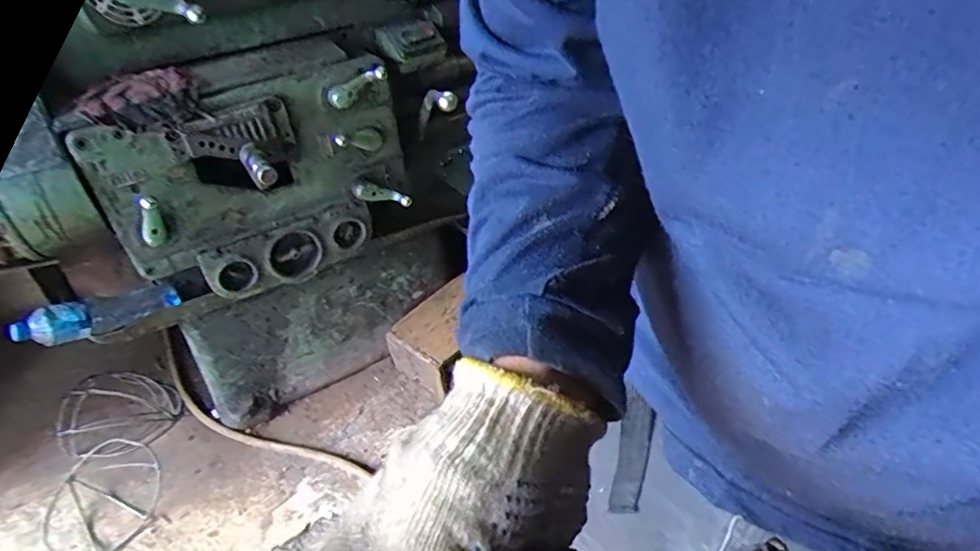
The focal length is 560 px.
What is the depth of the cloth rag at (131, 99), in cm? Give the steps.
Endpoints: (73, 112), (198, 88)
Physical size ≈ 20.4 cm
Size in pixels = √((198 - 73)² + (112 - 88)²) = 127 px
Distance from the camera = focal length × physical size / size in pixels = 560 × 20.4 / 127 = 90.0 cm
